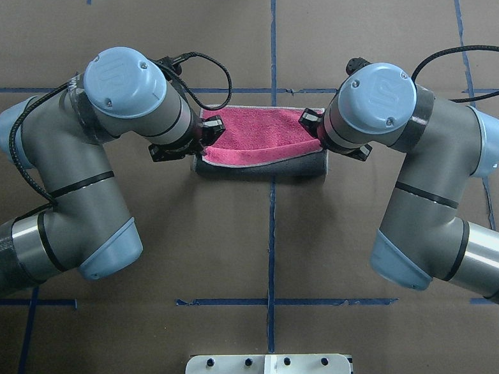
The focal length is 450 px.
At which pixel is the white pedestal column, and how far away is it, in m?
(195, 364), 0.709 m
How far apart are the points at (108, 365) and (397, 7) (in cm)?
87.9
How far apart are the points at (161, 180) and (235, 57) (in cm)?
29.6
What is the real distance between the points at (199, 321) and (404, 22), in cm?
71.7
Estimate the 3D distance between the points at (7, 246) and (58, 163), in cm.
10.2
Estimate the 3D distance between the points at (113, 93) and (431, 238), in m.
0.378
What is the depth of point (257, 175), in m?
0.831
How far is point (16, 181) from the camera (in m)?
0.822
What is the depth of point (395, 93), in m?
0.473
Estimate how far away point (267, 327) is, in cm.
73.8
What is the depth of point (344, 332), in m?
0.739
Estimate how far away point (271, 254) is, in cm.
78.5
